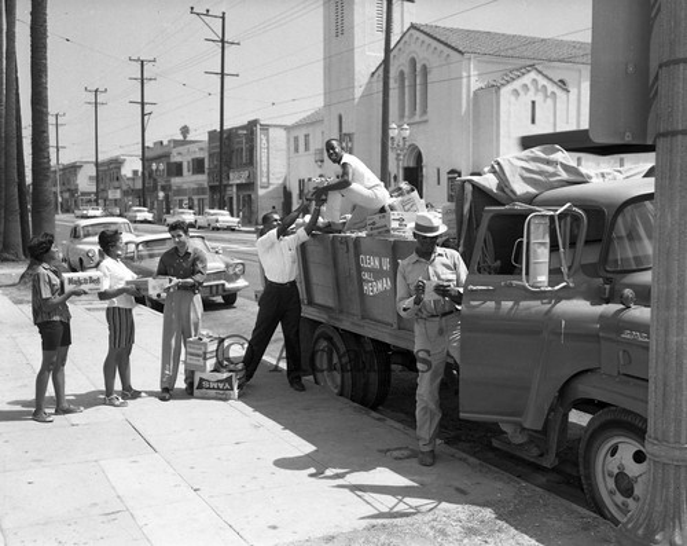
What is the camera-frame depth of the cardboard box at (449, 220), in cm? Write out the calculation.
Edges: (448, 202), (449, 237)
Physical size across the line of sight ≈ 31.3 cm
Apparent size = √((449 - 448)² + (237 - 202)²) = 35 px
Focal length ≈ 780 px
Distance from the camera = focal length × physical size / apparent size = 780 × 31.3 / 35 = 697.5 cm
